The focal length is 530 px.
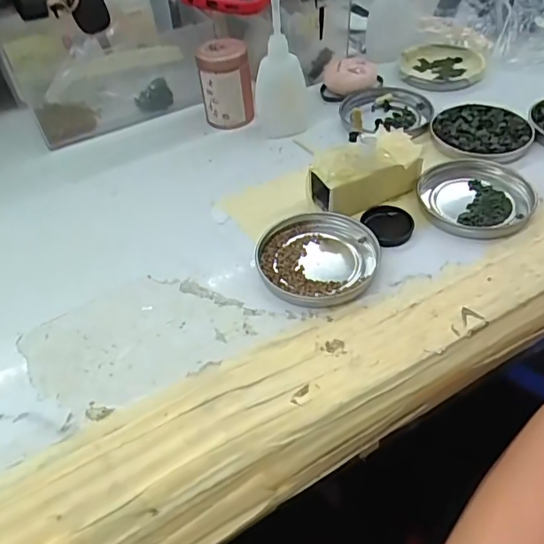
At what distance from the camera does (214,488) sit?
0.25m

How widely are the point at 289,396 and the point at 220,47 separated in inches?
12.23

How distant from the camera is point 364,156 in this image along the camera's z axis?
0.37 meters

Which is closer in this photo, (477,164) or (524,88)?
(477,164)

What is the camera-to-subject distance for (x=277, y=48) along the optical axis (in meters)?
0.42

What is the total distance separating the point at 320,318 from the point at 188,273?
95 millimetres

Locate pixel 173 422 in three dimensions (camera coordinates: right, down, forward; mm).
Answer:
(-50, 76, 270)

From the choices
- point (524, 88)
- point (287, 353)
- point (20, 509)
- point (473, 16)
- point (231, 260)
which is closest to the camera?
point (20, 509)

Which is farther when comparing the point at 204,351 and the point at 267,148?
the point at 267,148

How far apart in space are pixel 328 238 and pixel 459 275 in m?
0.09

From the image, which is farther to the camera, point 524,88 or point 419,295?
point 524,88

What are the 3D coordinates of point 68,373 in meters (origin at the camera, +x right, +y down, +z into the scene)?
(-0.117, 0.058, 0.306)

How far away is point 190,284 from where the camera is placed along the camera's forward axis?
1.142 feet

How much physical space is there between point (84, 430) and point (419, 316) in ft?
0.65

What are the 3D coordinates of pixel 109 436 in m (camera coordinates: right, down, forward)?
(-0.082, 0.083, 0.269)

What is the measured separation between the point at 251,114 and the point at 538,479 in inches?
14.20

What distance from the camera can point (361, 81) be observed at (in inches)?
19.64

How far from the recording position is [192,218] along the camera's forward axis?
398 millimetres

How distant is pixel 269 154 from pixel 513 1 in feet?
1.10

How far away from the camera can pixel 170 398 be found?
28.4 centimetres

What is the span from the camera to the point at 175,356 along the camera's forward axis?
30.9 cm

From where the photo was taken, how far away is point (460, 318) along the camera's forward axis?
0.31m

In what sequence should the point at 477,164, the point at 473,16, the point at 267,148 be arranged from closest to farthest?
the point at 477,164, the point at 267,148, the point at 473,16
